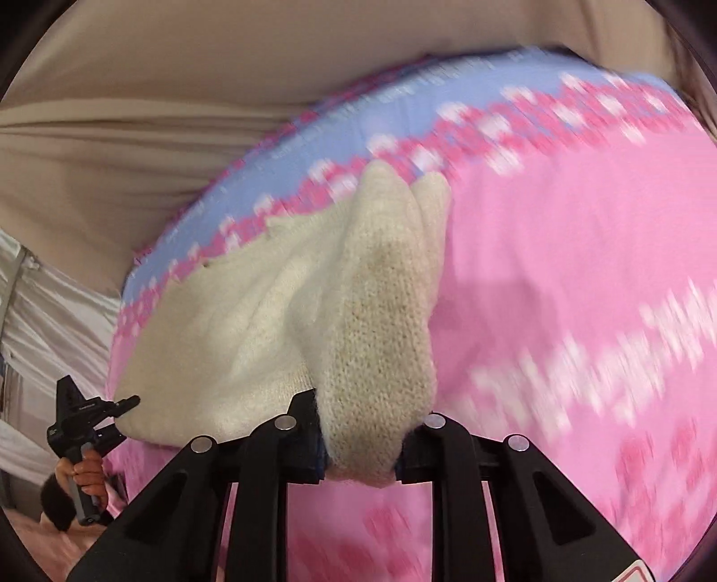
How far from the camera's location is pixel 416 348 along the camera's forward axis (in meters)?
0.089

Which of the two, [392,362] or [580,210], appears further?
[580,210]

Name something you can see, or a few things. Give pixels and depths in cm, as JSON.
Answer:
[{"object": "pink blanket", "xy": [560, 269], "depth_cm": 17.2}]

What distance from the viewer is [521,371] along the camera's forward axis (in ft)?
0.535

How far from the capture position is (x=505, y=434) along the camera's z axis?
6.02 inches

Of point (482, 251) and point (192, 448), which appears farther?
point (482, 251)

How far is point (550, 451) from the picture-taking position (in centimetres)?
13.4

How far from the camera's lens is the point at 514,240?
0.197m

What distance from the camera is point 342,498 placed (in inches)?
7.30

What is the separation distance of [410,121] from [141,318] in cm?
67.0

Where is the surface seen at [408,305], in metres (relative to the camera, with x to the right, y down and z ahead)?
(0.016, 0.002, 0.095)

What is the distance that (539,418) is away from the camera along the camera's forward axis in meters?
0.146

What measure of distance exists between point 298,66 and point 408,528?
57.1 centimetres

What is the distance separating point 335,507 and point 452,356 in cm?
16.1

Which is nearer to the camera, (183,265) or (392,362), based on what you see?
(392,362)

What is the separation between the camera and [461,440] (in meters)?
0.068

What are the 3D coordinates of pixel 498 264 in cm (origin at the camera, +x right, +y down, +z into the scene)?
(10.7, -2.7, 19.7)

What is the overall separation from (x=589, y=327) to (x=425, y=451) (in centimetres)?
16.5
